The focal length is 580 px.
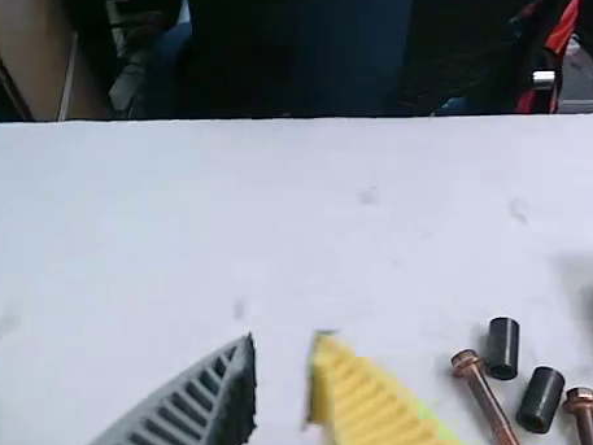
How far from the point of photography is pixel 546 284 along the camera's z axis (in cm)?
37.4

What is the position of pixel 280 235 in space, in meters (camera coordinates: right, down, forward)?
(-0.011, 0.009, 0.412)

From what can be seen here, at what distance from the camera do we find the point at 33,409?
0.324 metres

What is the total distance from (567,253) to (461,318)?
9.3 cm

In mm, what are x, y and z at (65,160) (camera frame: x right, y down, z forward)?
(-191, -51, 486)

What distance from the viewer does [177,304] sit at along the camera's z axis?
37.4 cm

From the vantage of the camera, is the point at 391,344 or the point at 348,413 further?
the point at 391,344

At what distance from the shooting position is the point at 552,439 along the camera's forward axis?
12.01 inches

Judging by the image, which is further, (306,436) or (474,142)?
(474,142)

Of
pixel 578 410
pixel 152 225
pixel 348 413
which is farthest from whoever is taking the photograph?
pixel 152 225

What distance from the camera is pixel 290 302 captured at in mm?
371

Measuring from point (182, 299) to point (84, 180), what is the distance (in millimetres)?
154

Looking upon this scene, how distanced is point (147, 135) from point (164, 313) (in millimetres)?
193

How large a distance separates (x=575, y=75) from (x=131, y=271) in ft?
5.937

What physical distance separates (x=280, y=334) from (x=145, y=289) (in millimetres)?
97

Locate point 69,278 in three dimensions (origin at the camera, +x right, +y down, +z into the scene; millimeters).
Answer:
(-154, 38, 396)

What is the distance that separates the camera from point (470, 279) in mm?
378

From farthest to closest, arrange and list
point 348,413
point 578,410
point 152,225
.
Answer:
point 152,225, point 578,410, point 348,413

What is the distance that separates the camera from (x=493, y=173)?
0.448m

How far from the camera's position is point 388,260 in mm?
393

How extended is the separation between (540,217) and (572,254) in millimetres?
37

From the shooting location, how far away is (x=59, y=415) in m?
0.320
